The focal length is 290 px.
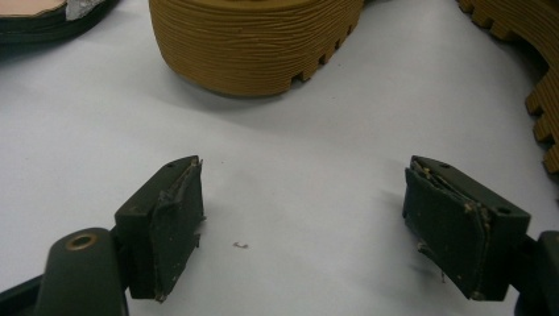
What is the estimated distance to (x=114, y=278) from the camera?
5.0 cm

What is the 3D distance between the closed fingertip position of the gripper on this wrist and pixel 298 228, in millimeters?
21

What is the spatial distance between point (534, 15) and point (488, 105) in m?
0.052

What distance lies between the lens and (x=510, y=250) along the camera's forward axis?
2.36 inches

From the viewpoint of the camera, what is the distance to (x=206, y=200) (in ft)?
0.358

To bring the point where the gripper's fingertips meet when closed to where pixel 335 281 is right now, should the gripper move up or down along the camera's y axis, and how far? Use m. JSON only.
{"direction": "down", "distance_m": 0.034}

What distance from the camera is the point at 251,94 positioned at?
13.2cm

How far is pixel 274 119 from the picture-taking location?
133mm

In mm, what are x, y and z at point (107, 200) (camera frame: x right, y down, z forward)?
(-66, 17, 109)

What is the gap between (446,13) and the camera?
18.6 cm

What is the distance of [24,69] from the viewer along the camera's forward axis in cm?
15.4

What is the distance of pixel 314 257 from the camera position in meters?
0.097

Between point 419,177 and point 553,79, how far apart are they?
0.321ft

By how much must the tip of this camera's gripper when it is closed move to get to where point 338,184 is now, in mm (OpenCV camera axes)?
(15, 4, 1)

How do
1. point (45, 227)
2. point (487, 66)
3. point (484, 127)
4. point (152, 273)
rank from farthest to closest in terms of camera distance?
point (487, 66) > point (484, 127) > point (45, 227) > point (152, 273)

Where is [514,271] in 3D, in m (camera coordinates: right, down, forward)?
(0.050, 0.024, 0.060)

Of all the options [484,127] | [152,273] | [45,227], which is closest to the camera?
[152,273]

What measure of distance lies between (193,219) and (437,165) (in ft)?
0.236

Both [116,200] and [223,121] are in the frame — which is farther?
[223,121]

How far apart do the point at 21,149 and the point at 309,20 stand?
135 millimetres

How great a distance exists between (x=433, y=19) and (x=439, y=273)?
16.1cm

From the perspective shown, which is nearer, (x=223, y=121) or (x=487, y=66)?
(x=223, y=121)

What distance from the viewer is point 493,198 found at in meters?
0.065

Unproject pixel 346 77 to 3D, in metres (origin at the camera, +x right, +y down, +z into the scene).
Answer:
(0.035, -0.042, 0.150)

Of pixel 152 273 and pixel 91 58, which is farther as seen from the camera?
pixel 91 58

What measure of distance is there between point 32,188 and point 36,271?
1.40 inches

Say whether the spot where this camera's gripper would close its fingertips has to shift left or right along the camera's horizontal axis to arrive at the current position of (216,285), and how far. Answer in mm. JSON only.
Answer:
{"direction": "left", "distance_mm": 29}
